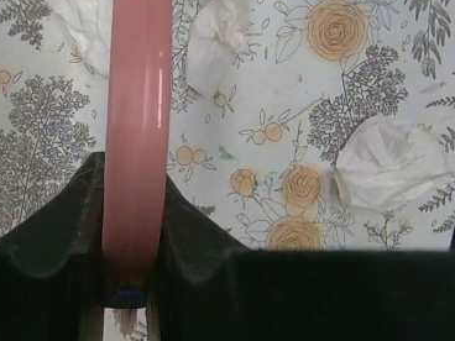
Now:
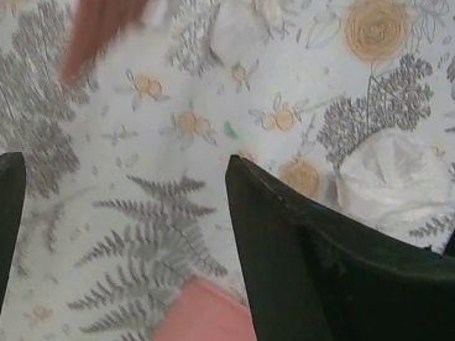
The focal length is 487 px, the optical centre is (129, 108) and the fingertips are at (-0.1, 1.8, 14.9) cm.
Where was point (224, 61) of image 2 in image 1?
[203, 93]
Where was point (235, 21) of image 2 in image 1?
[204, 55]
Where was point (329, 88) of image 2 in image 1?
[307, 93]
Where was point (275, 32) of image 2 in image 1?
[243, 56]
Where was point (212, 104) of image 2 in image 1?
[203, 134]
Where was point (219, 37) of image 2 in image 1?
[193, 73]
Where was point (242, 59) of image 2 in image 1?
[220, 87]
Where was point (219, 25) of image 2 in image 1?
[191, 62]
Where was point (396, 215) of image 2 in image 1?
[399, 196]
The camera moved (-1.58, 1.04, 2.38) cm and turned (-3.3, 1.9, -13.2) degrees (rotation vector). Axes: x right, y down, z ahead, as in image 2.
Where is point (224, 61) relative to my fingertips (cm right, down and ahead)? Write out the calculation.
Same point in image 1: (203, 93)
Lens distortion: small
With the camera's turn undone = (203, 93) rotated by (3.3, -1.9, 13.2) degrees = (192, 81)
Shift in x = 192 − 224 = -32 px
Pixels from centre = 192 − 129 = 63 px
Depth = (focal length × move right − pixels from centre × move ahead) / shift = (487 × (-1.58) − 63 × 2.38) / (-32) = (-769.46 − 149.94) / (-32) = -919.4 / (-32) = 28.7 cm
Right of the camera = (x − centre x) × depth / focal length = (224 − 129) × 28.7 / 487 = 5.6 cm
Down from the camera = (y − centre y) × depth / focal length = (61 − 108) × 28.7 / 487 = -2.8 cm
From the fingertips = (right, down, depth) − fingertips = (5.6, -2.8, 28.7) − (-0.1, 1.8, 14.9) = (5.7, -4.6, 13.8) cm
Would closing now pinch that exact spot? no
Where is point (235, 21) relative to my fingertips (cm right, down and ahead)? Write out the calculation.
Same point in image 1: (204, 55)
Lens distortion: small
With the camera's turn undone = (204, 55) rotated by (3.3, -1.9, 13.2) degrees = (201, 44)
Shift in x = 201 − 235 = -34 px
Pixels from centre = 201 − 129 = 72 px
Depth = (focal length × move right − pixels from centre × move ahead) / shift = (487 × (-1.58) − 72 × 2.38) / (-34) = (-769.46 − 171.36) / (-34) = -940.82 / (-34) = 27.7 cm
Right of the camera = (x − centre x) × depth / focal length = (235 − 129) × 27.7 / 487 = 6.0 cm
Down from the camera = (y − centre y) × depth / focal length = (21 − 108) × 27.7 / 487 = -4.9 cm
From the fingertips = (right, down, depth) − fingertips = (6.0, -4.9, 27.7) − (-0.1, 1.8, 14.9) = (6.1, -6.7, 12.8) cm
Would closing now pinch that exact spot? no
